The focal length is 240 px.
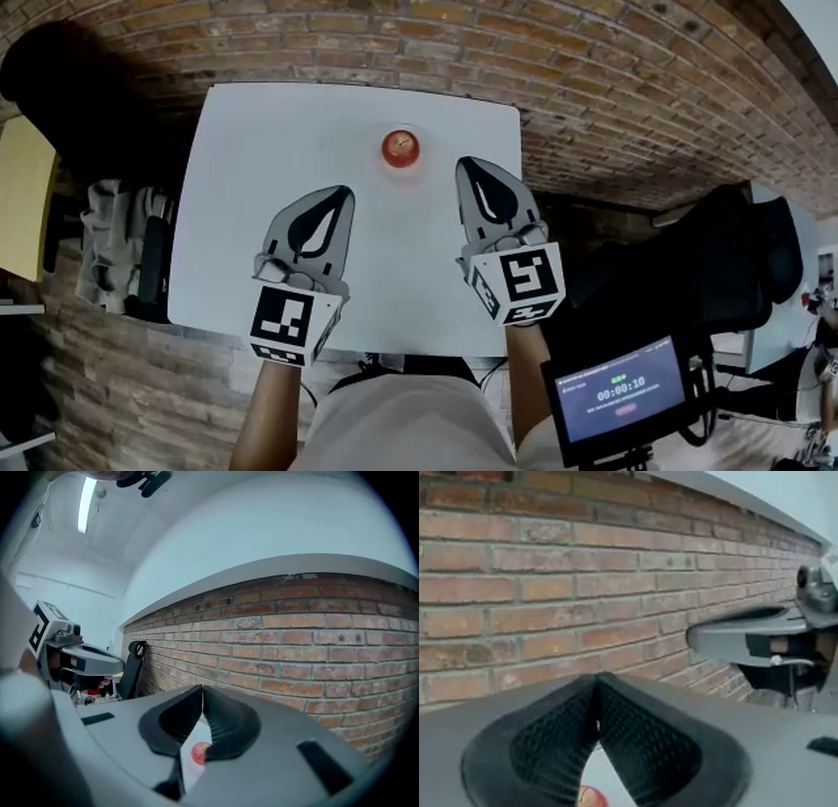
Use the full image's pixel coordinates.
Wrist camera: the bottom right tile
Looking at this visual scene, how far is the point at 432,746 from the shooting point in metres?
0.06

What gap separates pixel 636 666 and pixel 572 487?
0.46 meters

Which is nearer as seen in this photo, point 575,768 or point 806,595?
point 575,768

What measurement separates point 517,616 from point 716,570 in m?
0.69

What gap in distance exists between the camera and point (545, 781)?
86mm

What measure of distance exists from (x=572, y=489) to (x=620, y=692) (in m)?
0.50

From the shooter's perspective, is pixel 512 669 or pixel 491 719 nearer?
pixel 491 719

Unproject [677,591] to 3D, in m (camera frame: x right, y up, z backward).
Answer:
(0.145, 0.136, -0.687)

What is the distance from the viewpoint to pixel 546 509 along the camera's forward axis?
414mm

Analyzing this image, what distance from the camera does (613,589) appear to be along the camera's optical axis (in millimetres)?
546

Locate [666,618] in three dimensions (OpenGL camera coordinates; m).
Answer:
(0.106, 0.057, -0.671)

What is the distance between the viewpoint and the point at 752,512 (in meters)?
1.00

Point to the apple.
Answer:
(593, 801)

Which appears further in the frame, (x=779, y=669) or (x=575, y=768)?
(x=779, y=669)

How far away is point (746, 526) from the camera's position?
0.95 m

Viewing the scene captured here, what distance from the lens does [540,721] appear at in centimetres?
8.1

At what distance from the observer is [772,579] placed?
120.5 cm

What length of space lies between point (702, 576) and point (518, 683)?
626 mm
